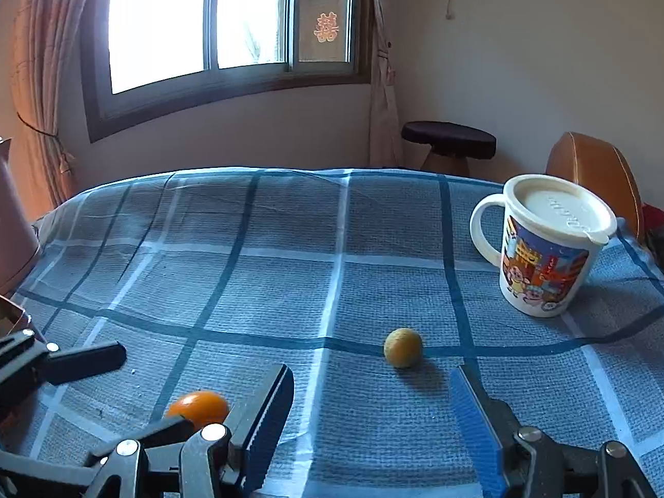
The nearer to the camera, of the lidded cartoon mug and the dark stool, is the lidded cartoon mug.
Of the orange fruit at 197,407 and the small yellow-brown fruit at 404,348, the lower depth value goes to the orange fruit.
